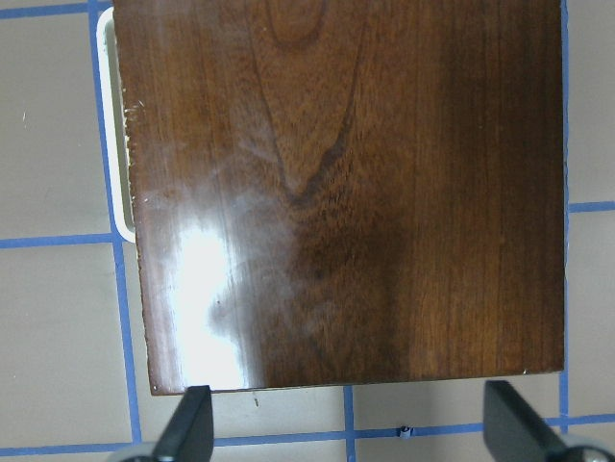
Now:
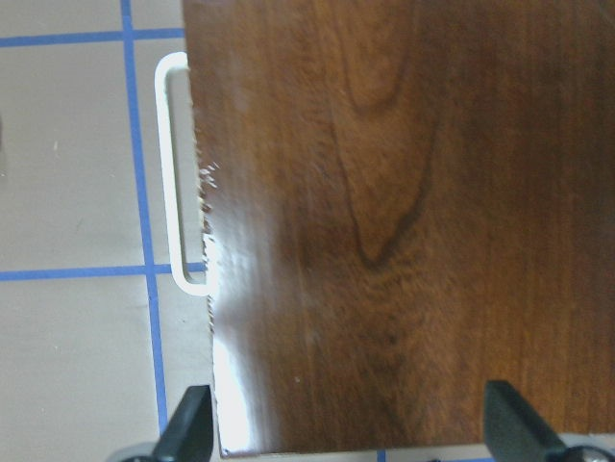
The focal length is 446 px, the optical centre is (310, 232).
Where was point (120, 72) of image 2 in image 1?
[85, 43]
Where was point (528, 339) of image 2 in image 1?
[457, 274]
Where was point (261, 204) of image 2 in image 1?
[187, 140]
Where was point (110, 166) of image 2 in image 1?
[76, 135]
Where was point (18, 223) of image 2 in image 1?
out of view
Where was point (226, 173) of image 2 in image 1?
[150, 111]
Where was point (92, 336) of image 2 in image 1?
[62, 303]
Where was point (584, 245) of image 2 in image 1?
[511, 179]
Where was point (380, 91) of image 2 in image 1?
[300, 27]
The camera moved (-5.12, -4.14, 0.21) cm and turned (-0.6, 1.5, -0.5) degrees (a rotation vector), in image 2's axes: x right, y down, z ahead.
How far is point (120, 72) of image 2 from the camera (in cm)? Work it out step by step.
Match in image 1: (85, 43)
Lens distortion: small
Without the rotation = (85, 43) rotated by (0.6, -1.5, 0.5) degrees = (71, 33)
Disparity in x = 71 - 120 = -49 px
Pixels from centre = 71 - 310 = -239 px
Depth = (focal length · move right - pixels from centre · move ahead) / disparity = (446 · (-5.12) - (-239) · 0.21) / (-49) = (-2283.52 - (-50.19)) / (-49) = -2233.33 / (-49) = 45.6 cm
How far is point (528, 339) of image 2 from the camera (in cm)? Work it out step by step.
Match in image 1: (457, 274)
Lens distortion: small
Without the rotation = (457, 274) rotated by (0.6, -1.5, 0.5) degrees = (444, 270)
Disparity in x = 444 - 528 = -84 px
Pixels from centre = 444 - 310 = 134 px
Depth = (focal length · move right - pixels from centre · move ahead) / disparity = (446 · (-5.12) - 134 · 0.21) / (-84) = (-2283.52 - 28.14) / (-84) = -2311.66 / (-84) = 27.5 cm
